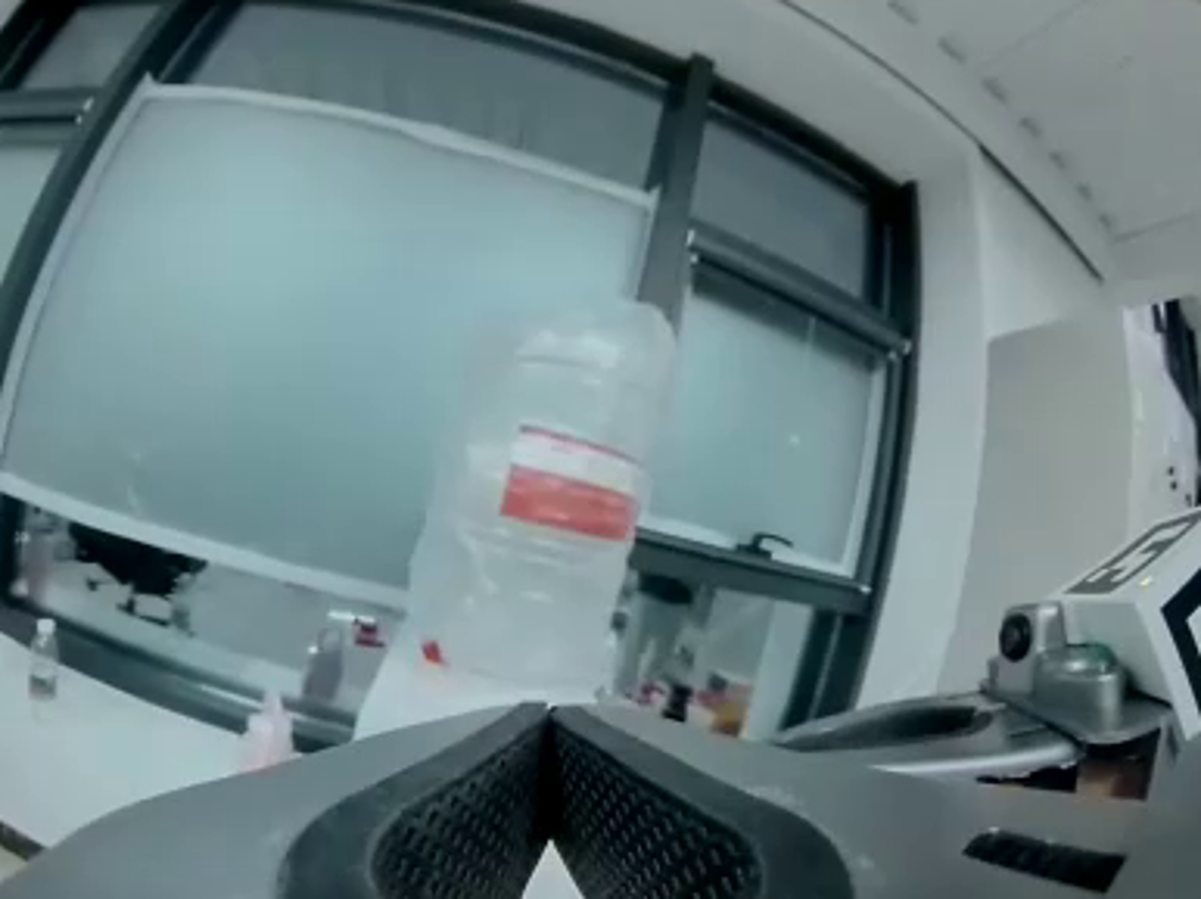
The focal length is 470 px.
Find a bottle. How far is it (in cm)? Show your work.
Position in the image: (521, 558)
Edges: (496, 683), (576, 315)
Apparent span = sqrt((576 - 496)**2 + (683 - 315)**2) = 377 px
Actual span ~ 41.8 cm
Depth = focal length * actual span / apparent span = 470 * 41.8 / 377 = 52.1 cm
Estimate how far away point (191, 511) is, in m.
0.98
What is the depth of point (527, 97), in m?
1.16
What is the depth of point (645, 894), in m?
0.07
